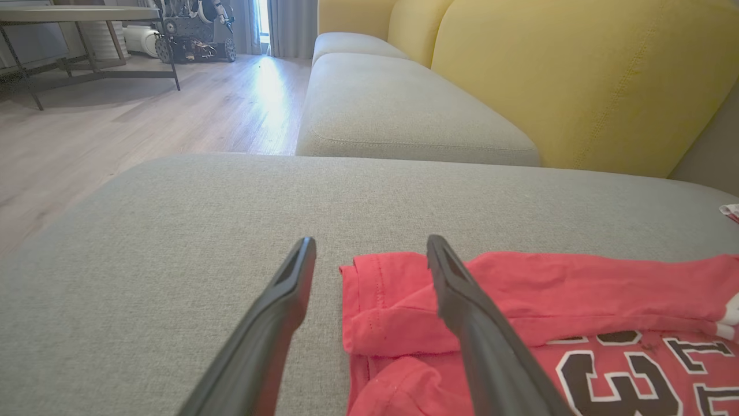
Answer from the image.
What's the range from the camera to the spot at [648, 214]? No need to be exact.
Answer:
34 cm
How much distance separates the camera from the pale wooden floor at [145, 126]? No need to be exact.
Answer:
134 cm
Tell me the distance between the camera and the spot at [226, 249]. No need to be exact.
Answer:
24 cm
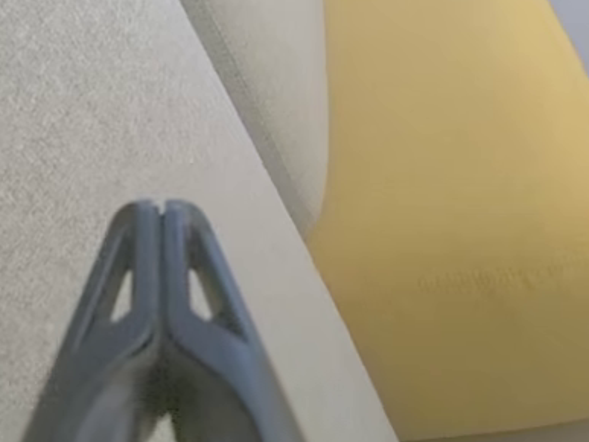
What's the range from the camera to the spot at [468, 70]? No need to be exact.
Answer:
105 cm
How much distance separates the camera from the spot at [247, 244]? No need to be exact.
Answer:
41 cm
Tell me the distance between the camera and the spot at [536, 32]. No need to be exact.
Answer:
111 cm
